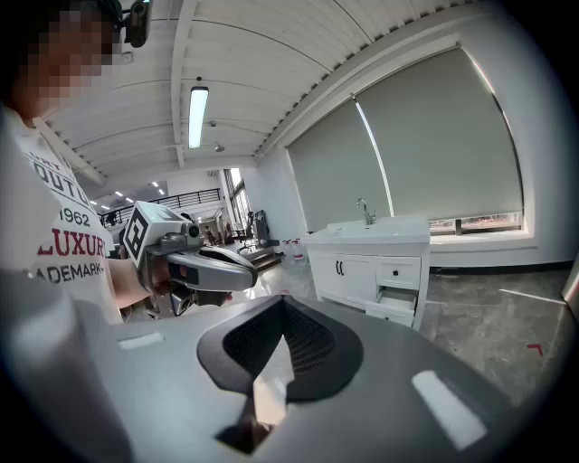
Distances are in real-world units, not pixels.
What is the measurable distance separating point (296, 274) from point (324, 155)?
2.281m

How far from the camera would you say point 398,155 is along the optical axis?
142.0 cm

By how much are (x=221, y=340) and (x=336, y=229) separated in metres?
1.544

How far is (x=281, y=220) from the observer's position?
3.484m

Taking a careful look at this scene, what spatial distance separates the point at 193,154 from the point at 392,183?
3.830 meters

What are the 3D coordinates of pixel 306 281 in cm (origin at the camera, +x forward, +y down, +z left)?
(212.7, 84.0, -28.6)

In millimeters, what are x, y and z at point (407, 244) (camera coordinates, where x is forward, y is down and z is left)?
(666, 88, -713)

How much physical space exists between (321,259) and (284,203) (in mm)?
2235

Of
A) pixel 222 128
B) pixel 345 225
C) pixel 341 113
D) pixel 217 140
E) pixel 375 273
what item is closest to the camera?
pixel 375 273

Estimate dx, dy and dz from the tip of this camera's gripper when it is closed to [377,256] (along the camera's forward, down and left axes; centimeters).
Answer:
(72.6, 12.8, -61.7)

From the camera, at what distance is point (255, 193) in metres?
4.120

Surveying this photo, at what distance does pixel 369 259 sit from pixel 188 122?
2.570m

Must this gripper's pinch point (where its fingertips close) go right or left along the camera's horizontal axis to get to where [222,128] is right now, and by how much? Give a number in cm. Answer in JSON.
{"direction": "left", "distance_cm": 124.3}

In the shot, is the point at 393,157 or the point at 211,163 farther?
the point at 211,163

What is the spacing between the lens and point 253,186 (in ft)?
13.479

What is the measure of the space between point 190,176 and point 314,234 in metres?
5.120

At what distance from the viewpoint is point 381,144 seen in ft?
5.071

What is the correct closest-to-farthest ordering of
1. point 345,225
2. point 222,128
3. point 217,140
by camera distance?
point 345,225
point 222,128
point 217,140

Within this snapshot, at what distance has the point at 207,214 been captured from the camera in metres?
4.312

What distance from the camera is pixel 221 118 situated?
1830 millimetres

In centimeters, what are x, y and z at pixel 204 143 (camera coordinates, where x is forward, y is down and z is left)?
(227.0, -178.2, 173.6)

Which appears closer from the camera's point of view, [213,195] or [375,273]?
[375,273]

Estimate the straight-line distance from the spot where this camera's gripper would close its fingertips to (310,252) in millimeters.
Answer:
1273

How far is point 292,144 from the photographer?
9.087 feet

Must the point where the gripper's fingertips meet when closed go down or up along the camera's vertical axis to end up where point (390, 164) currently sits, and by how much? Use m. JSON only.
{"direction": "up", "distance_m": 0.977}

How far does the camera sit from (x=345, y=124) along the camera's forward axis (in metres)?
1.822

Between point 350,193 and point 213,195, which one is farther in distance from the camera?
point 213,195
